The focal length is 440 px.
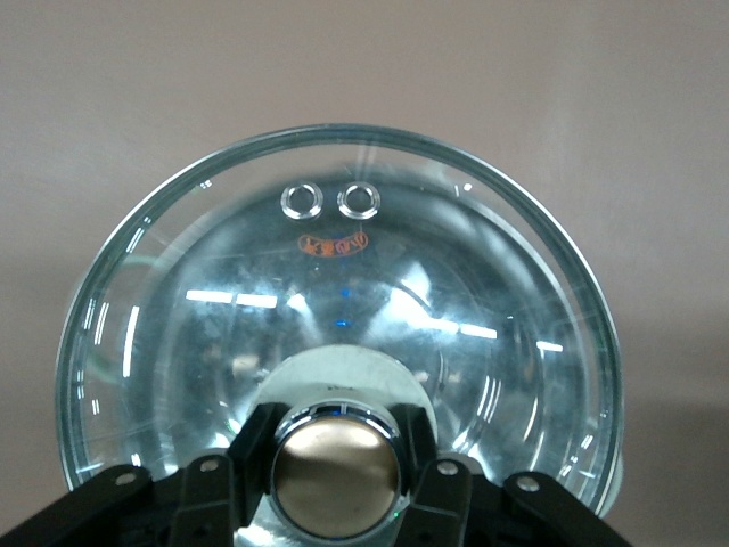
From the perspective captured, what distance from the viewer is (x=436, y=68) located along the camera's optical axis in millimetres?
342

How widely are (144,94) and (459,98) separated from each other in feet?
0.794

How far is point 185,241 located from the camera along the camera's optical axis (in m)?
0.192

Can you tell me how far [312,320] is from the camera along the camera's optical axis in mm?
196

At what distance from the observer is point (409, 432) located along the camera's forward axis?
0.463 feet

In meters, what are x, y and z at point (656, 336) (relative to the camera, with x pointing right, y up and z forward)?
(0.236, -0.048, 0.359)

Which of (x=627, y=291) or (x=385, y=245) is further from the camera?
(x=627, y=291)

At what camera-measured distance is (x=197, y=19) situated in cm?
33.2

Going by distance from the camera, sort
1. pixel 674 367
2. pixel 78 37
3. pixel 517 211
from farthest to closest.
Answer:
pixel 674 367, pixel 78 37, pixel 517 211

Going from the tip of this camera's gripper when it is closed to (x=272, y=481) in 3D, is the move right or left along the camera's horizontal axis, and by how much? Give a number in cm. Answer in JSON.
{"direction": "left", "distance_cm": 1.8}

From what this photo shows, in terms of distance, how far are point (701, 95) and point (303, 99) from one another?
31.8 centimetres

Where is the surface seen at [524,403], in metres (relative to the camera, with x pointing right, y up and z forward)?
(0.070, -0.056, 0.197)

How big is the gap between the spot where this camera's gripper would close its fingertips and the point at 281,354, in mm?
51

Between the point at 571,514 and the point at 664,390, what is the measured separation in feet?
1.093

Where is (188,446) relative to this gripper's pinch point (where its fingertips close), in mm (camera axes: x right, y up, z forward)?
(-71, -14, 35)

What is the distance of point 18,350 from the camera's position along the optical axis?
13.30 inches

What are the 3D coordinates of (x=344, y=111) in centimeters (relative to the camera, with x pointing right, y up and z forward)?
(-1.8, 12.9, 34.0)

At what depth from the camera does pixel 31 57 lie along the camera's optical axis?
12.90 inches

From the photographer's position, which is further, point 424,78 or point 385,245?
point 424,78

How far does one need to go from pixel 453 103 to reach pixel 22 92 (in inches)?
12.86

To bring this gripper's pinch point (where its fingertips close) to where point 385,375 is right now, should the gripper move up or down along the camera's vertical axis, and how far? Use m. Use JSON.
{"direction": "up", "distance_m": 0.028}

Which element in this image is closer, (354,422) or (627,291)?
(354,422)

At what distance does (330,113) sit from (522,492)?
302 mm

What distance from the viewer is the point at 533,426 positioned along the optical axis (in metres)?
0.197

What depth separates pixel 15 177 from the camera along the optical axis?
33.1 cm

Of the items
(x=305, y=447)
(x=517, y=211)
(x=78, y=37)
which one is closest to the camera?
(x=305, y=447)

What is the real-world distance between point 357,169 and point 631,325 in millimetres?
289
